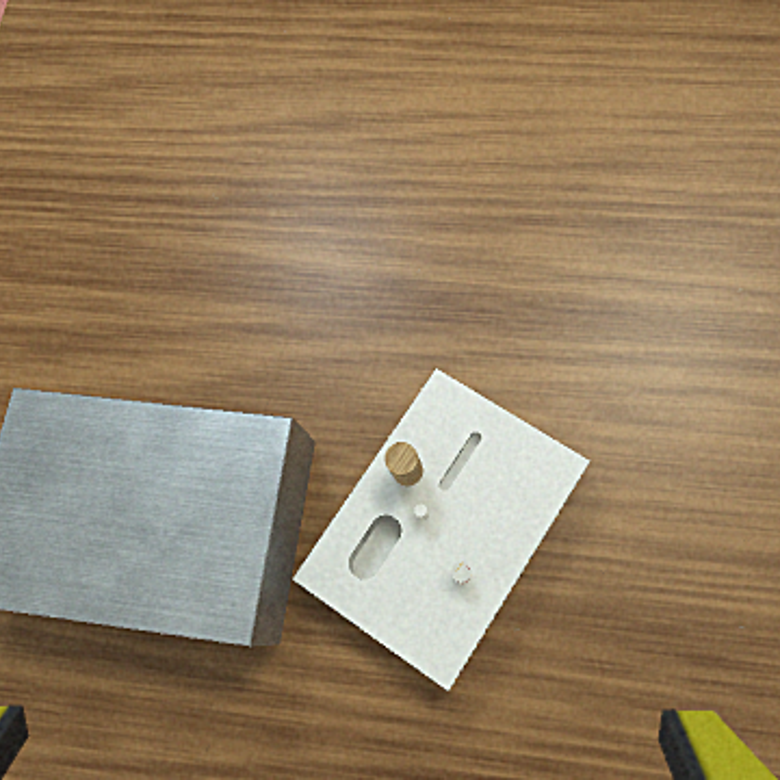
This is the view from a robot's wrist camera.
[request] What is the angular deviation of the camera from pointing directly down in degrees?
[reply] 19
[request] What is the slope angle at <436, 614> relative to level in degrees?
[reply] 0
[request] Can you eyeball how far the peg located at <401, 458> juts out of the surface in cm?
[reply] 3.7
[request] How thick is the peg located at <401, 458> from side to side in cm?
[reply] 1.9
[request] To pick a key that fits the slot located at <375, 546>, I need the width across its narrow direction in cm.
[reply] 1.9
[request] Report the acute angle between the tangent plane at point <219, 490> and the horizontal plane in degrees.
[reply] 0
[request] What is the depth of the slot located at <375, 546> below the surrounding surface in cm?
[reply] 1.6
